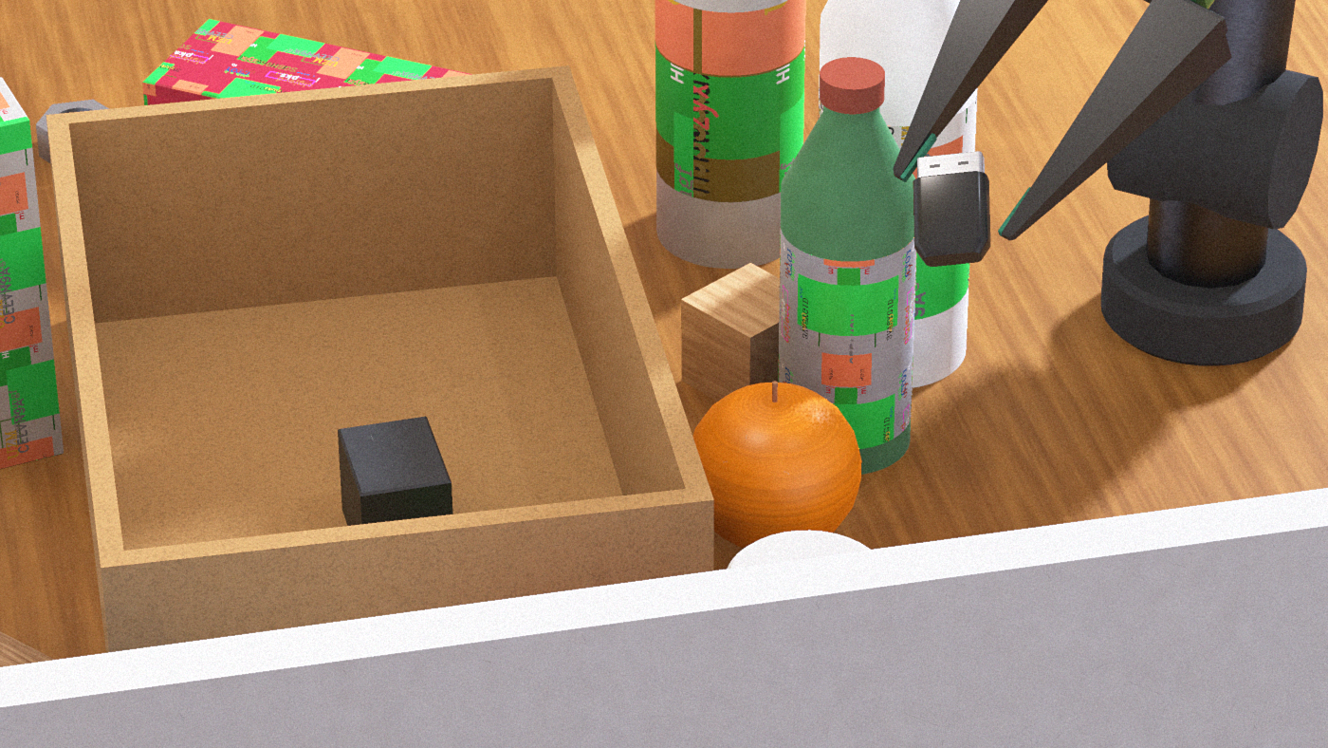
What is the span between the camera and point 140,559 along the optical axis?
1746mm

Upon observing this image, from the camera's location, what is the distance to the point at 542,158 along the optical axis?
82.91 inches

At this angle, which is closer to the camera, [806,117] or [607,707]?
[607,707]

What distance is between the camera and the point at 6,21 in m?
2.38

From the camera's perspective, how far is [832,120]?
6.299 feet

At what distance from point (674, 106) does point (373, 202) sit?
16.0 cm

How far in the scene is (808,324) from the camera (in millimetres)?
1962

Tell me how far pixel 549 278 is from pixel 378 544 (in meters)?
0.41

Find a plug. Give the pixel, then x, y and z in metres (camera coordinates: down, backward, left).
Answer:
(951, 209), at (-0.068, -1.728, -0.119)

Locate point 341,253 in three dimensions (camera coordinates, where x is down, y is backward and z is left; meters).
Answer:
(-0.061, -2.115, 0.163)

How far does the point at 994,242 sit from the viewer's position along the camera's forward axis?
217.7 centimetres

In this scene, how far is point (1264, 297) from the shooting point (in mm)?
2067

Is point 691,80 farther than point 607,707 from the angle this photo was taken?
Yes

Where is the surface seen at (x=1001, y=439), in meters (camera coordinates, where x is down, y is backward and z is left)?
(0.031, -2.028, -0.163)

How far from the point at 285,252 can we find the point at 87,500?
19.0cm

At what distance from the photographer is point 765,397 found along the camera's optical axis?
6.316 feet

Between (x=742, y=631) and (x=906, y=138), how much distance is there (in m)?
0.46

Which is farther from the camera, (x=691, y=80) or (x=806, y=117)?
(x=806, y=117)
